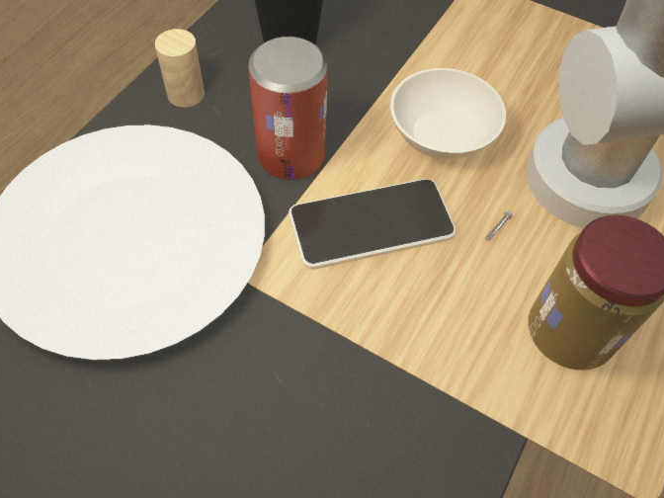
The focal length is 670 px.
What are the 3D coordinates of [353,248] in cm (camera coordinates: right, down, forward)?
(1.9, 0.0, 59.7)

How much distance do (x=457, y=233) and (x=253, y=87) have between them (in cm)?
22.4

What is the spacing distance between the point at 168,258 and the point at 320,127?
0.583ft

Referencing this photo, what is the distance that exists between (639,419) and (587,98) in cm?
25.6

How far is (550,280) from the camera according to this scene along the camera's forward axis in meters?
0.515

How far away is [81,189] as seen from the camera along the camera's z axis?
0.627 metres

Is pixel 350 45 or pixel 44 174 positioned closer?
pixel 44 174

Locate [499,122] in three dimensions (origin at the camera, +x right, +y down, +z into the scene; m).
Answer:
(0.161, -0.122, 0.650)

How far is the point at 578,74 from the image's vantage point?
54.6cm

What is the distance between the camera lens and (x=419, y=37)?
762 mm

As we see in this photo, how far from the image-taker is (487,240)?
61.1cm

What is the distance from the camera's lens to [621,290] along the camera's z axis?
44.9 cm

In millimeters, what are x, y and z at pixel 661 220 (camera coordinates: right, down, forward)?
(308, -26, 633)

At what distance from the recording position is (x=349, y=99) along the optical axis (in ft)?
2.321

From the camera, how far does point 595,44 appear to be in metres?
0.515

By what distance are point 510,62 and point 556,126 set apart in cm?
13.2

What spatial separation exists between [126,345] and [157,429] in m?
0.070

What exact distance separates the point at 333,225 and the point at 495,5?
0.375 metres

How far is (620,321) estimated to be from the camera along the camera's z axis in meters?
0.470
